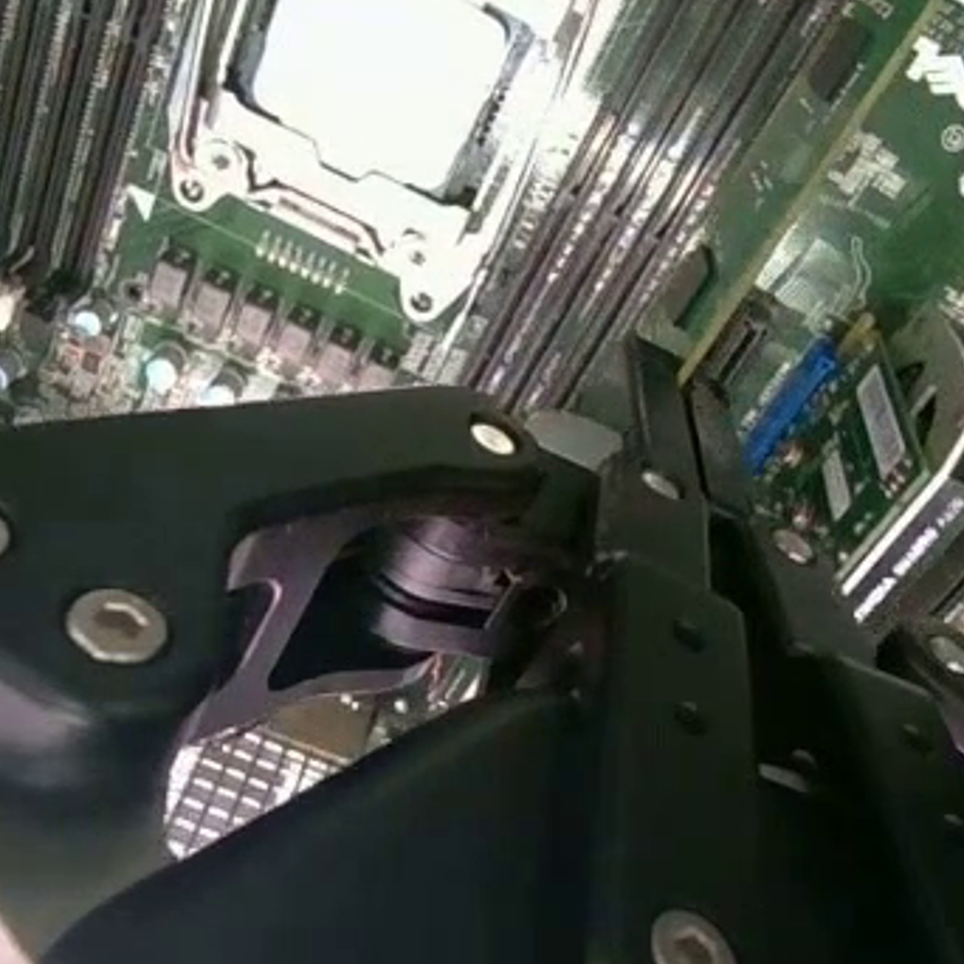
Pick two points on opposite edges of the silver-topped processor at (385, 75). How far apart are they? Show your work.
Real span ≈ 4.3 cm
Opposite edges: (272, 16), (471, 121)
Apparent span = √((471 − 272)² + (121 − 16)²) = 225 px
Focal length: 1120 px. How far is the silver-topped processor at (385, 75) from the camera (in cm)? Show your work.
Distance from the camera = focal length × real span ÷ apparent span = 1120 × 4.3 ÷ 225 = 21.4 cm
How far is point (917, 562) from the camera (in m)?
0.201
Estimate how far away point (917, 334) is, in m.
0.222
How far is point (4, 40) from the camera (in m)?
0.231
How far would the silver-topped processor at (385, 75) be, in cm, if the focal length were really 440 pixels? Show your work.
Distance from the camera = focal length × real span ÷ apparent span = 440 × 4.3 ÷ 225 = 8.4 cm
